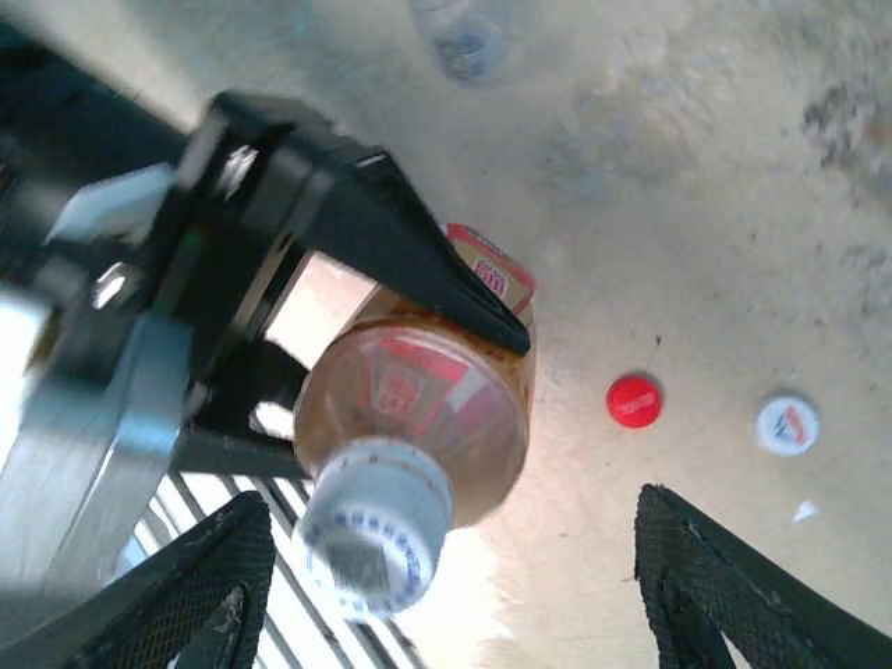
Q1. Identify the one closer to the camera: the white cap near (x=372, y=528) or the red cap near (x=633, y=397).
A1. The white cap.

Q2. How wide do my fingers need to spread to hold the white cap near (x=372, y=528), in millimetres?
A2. 27 millimetres.

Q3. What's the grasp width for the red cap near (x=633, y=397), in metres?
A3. 0.030 metres.

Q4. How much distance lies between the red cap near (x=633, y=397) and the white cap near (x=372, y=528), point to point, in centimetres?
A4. 24.6 centimetres.

